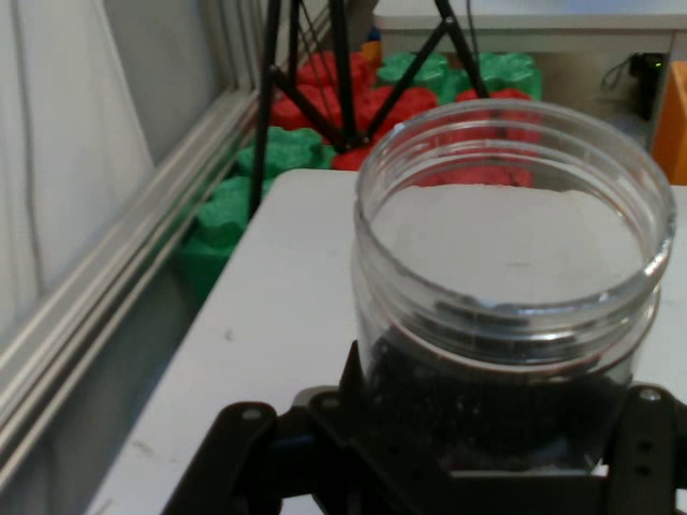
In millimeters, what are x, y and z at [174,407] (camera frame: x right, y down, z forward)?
(-141, 125, 542)

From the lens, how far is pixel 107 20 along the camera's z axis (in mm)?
792

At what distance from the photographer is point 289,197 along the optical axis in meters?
0.781

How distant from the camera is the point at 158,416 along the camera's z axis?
0.536m

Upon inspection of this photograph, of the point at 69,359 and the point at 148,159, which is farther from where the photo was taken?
the point at 148,159

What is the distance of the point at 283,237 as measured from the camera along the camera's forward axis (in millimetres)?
717

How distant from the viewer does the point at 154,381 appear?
0.937 m

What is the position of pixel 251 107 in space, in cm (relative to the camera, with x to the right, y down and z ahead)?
(-15.0, -24.4, 106.1)

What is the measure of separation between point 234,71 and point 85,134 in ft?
1.246

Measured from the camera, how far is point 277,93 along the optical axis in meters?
1.127

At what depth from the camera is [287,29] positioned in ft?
3.612

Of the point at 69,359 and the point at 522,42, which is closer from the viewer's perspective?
the point at 69,359

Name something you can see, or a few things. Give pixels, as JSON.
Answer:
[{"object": "jar", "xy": [511, 268]}]

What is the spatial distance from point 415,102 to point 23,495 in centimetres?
76.8

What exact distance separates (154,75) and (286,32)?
0.966 feet

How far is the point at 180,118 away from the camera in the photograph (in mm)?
970

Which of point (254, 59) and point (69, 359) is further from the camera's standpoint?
point (254, 59)

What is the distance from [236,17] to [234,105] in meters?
0.141
